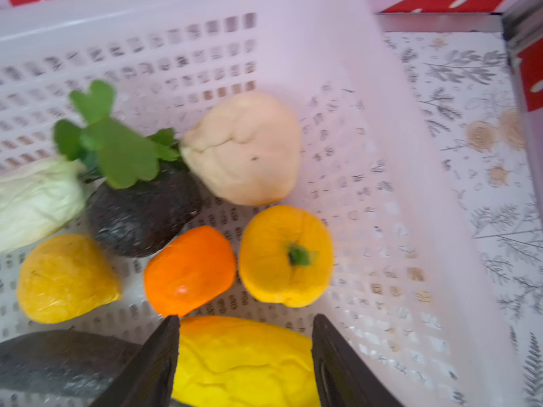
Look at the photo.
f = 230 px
Where would you grab the yellow fruit at <69, 281>, its left or right side, to pull it out toward the nearest side edge of the image?
=> left
Moving a pointer rightward across the image, is the yellow fruit at <69, 281> reached after the food at <287, 249>?
=> no
